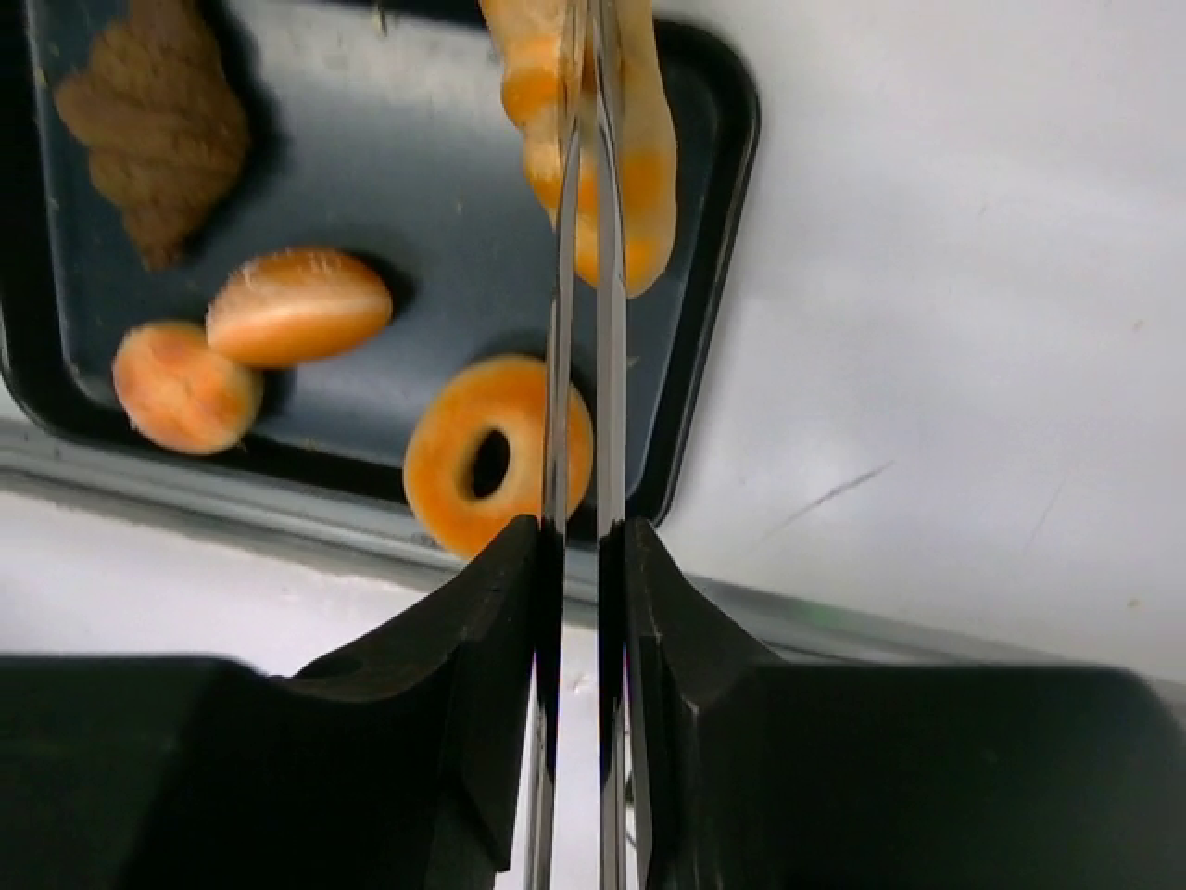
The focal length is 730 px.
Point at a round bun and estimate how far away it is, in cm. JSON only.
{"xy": [180, 386], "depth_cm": 33.8}
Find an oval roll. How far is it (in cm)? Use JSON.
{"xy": [295, 306], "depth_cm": 30.5}
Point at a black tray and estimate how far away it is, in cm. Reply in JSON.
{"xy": [734, 149], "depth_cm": 29.7}
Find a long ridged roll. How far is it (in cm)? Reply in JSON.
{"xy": [640, 149], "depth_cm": 20.2}
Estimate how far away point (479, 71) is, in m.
0.31
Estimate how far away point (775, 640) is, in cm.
40.5
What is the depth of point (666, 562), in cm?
11.6
